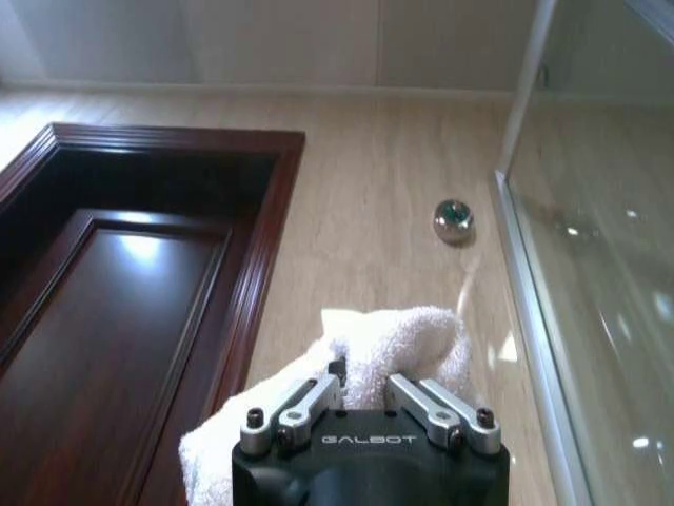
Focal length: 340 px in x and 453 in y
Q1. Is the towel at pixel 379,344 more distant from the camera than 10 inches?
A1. nope

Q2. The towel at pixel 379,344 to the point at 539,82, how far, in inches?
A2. 28.2 inches

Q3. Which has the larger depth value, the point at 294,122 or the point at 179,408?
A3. the point at 294,122

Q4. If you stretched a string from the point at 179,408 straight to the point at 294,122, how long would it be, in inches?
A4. 27.3 inches

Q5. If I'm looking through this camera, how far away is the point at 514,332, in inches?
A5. 25.5 inches

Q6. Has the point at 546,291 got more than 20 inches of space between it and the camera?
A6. yep

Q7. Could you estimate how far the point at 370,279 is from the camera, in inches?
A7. 28.8 inches

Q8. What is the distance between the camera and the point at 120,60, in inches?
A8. 47.4 inches

